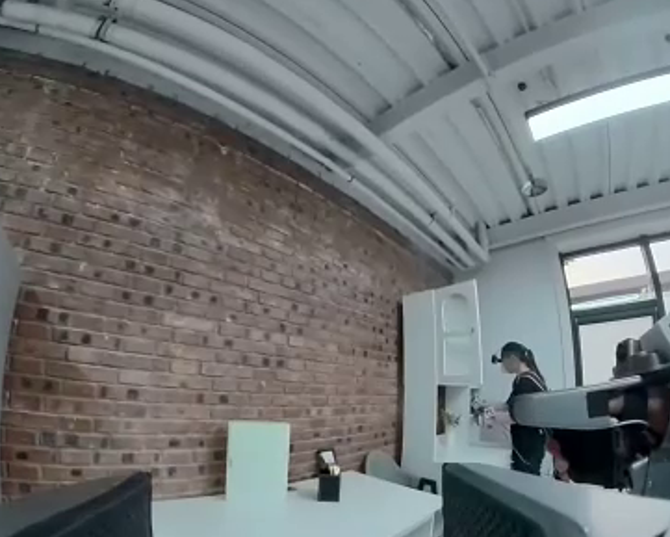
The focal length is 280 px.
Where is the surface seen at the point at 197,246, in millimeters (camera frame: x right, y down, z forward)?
(-575, -114, 1126)

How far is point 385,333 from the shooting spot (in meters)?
1.943

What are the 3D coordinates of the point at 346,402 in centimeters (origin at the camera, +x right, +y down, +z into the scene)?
(7.8, 76.4, 149.1)

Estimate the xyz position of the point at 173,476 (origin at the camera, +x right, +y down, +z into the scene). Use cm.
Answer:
(-59.9, 74.6, 73.7)

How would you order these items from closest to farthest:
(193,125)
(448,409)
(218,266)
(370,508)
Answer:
(370,508) → (218,266) → (193,125) → (448,409)

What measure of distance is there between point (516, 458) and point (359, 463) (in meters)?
1.317

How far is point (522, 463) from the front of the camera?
5.236 feet

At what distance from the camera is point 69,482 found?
0.487 meters

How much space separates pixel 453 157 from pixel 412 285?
1081 mm

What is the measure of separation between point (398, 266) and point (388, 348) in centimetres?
70.1

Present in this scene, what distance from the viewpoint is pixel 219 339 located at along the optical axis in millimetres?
1072

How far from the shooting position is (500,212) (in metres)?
2.824

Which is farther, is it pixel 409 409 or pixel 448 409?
pixel 448 409

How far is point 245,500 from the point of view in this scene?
785 mm

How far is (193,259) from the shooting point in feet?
3.595

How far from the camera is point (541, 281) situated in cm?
261.4

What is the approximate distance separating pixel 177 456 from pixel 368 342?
4.272 ft

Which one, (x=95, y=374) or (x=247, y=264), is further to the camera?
(x=247, y=264)

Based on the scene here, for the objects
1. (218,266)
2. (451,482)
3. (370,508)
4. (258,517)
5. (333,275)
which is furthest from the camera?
(333,275)

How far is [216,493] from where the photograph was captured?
81.8cm

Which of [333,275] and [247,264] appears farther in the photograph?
[333,275]

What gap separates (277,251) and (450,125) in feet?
4.929

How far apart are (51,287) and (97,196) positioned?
388 millimetres
